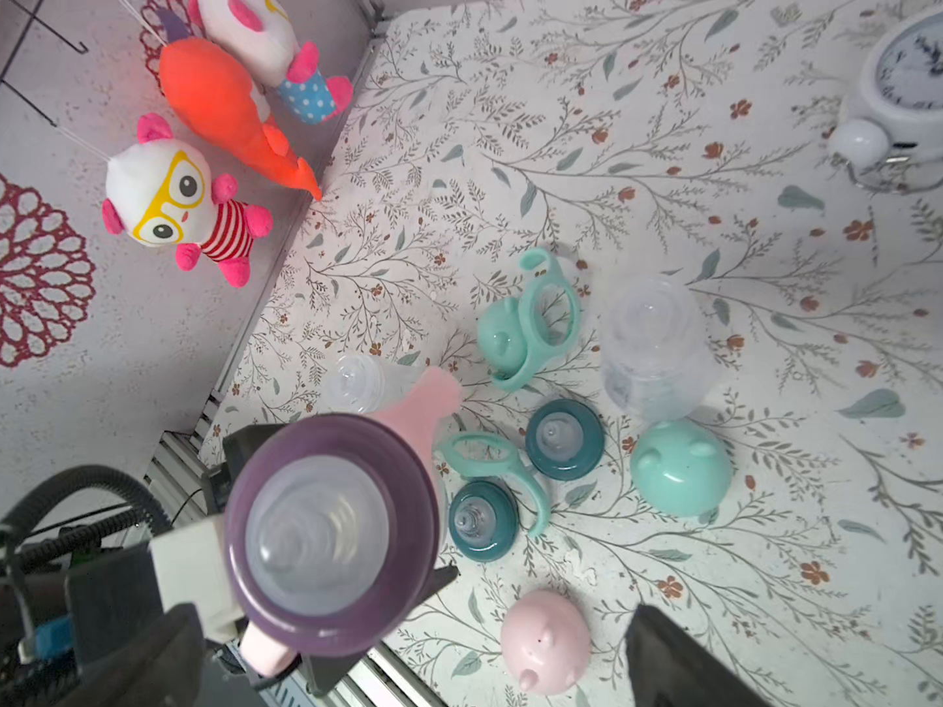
tcp to the mint dome cap at column 678, row 468 along the approach axis, how far
Options: 19.0 cm | 36.7 cm | 9.8 cm | 5.1 cm
19.0 cm

Compute the distance along the gripper's forward axis from the finger tips to the pink dome cap at column 545, row 641.
Options: 41.4 cm | 24.7 cm | 8.8 cm | 14.8 cm
14.8 cm

Is the gripper more to the left than the pink dome cap at column 545, row 641 is?
Options: Yes | No
Yes

Work out how far the gripper fingertips are from the purple nipple collar.
Options: 2.1 cm | 3.2 cm
3.2 cm

